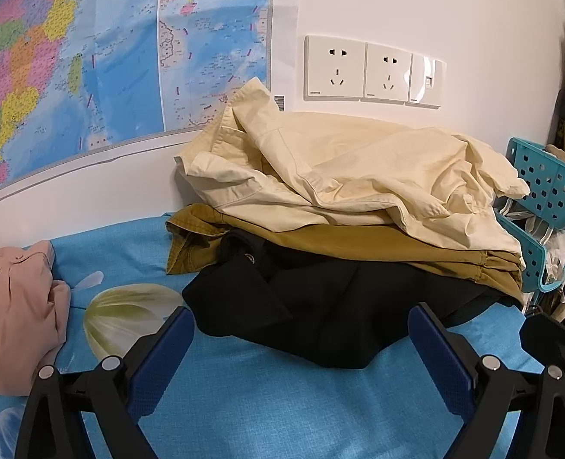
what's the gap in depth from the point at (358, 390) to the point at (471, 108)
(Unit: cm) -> Approx. 22.0 cm
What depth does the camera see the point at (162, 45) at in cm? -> Approx. 24.6 cm
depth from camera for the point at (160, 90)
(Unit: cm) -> Approx. 27.7 cm
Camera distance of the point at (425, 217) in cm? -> Approx. 24.2 cm
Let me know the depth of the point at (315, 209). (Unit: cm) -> Approx. 24.6 cm
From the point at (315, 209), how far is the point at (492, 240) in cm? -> Approx. 20.8 cm
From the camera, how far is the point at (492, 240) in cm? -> Approx. 23.0 cm
